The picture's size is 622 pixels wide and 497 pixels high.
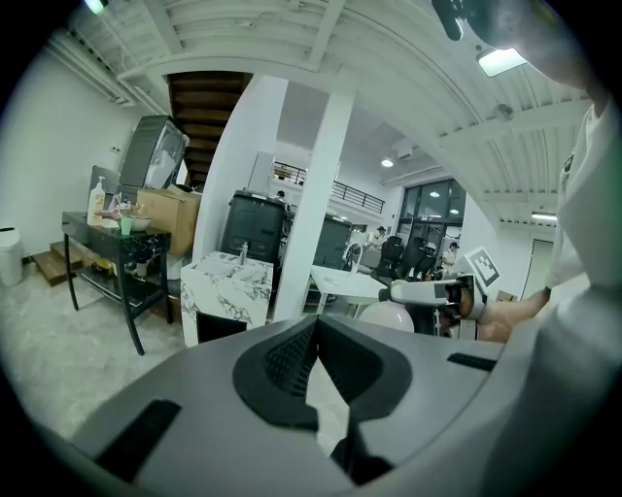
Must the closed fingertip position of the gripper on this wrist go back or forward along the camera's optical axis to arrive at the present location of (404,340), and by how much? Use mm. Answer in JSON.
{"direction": "back", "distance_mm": 47}

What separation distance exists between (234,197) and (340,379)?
5.043 feet

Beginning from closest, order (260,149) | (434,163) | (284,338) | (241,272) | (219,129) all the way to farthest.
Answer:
(284,338) → (241,272) → (219,129) → (260,149) → (434,163)

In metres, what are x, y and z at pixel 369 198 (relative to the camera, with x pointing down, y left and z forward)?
(-2.421, -2.833, 6.942)

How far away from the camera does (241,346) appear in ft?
0.202

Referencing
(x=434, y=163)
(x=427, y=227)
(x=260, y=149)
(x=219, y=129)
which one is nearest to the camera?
(x=219, y=129)

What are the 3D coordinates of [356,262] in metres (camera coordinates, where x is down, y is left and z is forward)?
(0.162, -0.427, 1.432)

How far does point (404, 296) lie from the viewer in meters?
0.170

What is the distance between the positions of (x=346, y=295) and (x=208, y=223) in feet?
4.417

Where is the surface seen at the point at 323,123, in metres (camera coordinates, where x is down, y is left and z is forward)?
(-1.026, -0.080, 1.015)

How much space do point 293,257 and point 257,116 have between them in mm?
1843

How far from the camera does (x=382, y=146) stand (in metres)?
4.961

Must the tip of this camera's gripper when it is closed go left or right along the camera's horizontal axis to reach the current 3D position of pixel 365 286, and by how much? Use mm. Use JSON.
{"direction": "right", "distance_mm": 457}

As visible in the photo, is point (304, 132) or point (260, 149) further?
point (304, 132)

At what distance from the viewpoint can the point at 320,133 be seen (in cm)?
102.5

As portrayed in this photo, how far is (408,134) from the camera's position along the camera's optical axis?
55.22 inches

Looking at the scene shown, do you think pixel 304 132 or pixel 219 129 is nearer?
pixel 219 129

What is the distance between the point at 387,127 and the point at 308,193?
5.399m

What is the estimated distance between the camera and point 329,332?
0.295 ft

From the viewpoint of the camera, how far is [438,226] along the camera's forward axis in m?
4.675

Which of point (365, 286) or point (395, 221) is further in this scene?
point (395, 221)

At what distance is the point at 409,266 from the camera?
7.296 ft

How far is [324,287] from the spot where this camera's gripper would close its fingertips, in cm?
93.7

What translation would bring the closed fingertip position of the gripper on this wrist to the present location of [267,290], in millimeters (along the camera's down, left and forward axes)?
(163, 231, 574)

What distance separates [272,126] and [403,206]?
22.699 feet

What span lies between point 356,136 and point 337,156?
545.5 cm

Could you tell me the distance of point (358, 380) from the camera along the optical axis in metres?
0.064
